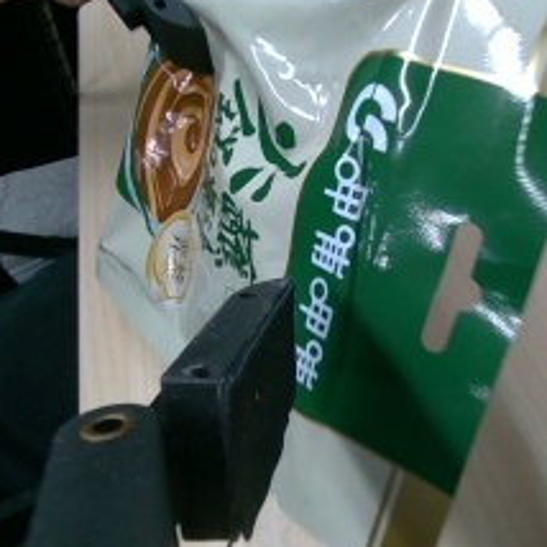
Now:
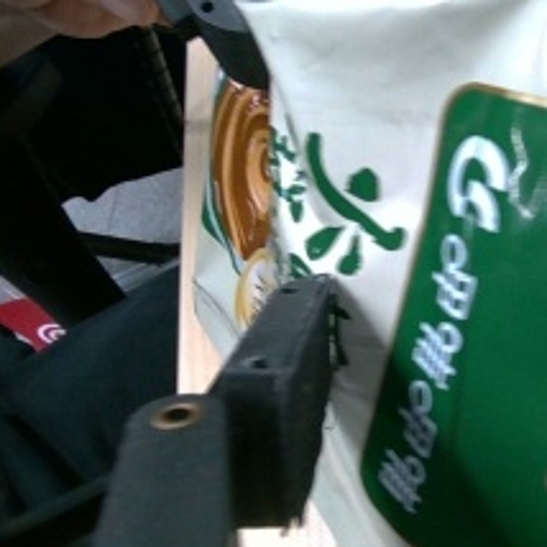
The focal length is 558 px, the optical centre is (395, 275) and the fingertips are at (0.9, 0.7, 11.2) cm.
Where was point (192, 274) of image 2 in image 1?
[97, 242]
